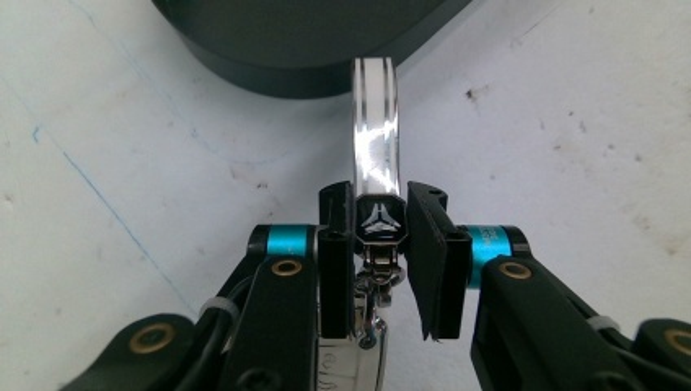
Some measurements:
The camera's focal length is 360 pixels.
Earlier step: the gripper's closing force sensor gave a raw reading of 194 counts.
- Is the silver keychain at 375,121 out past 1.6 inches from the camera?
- Yes.
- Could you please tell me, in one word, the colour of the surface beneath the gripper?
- White
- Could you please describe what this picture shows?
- A black robotic gripper with blue bands holds a shiny metal keychain-like object over a white, slightly marked surface, with a dark rounded object at the top.
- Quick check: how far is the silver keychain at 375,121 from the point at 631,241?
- About 6.0 inches.
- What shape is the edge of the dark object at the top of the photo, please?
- Rounded, with a curved edge
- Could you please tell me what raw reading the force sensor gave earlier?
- The force sensor gave a raw reading of 194 counts.
